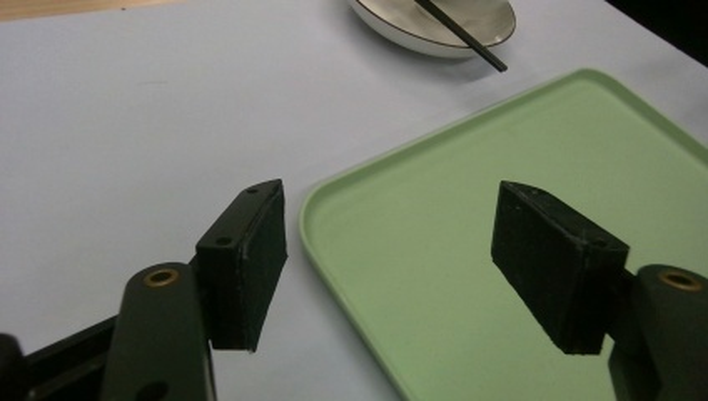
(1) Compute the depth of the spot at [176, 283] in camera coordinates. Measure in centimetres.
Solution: 6.8cm
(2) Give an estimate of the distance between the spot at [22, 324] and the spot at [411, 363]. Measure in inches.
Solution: 7.1in
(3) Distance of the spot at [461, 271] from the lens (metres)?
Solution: 0.221m
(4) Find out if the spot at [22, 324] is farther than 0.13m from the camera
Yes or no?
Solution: yes
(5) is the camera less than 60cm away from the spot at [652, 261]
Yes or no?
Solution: yes
